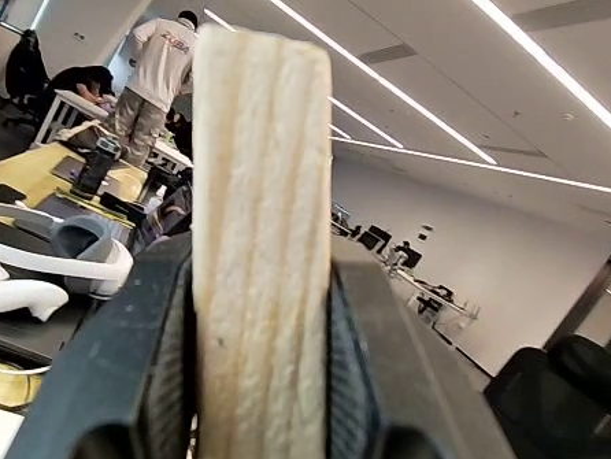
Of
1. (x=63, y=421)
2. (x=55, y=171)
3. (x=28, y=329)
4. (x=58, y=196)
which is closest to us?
(x=63, y=421)

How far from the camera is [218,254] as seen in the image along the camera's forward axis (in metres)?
0.069

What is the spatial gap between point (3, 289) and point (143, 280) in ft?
1.846

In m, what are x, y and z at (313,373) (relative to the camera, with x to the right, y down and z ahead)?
(0.001, 0.024, 0.070)

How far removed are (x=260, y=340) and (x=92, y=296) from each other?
2.275ft

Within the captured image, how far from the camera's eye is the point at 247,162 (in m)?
0.070

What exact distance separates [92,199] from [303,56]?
135.7 centimetres

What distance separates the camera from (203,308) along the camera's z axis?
6.8cm

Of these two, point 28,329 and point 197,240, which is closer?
point 197,240

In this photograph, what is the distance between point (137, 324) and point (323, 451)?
0.125 feet

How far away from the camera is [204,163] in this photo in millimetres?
70

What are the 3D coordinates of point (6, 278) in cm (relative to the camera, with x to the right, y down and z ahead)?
(-40.5, 6.7, 52.1)

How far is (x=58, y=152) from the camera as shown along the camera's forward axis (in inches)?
60.99

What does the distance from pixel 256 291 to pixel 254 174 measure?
0.065ft

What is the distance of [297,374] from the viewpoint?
70 mm

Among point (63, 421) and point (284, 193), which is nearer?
point (63, 421)

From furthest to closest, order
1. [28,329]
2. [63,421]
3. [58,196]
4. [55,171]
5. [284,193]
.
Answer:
[55,171], [58,196], [28,329], [284,193], [63,421]

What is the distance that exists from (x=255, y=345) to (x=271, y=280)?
1.1cm

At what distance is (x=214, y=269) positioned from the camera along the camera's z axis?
0.068m

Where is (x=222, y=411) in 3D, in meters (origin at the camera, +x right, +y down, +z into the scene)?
(-0.014, 0.031, 0.069)

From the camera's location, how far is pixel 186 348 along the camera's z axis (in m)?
0.067

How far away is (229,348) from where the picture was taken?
6.8 cm

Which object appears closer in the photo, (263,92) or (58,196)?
(263,92)
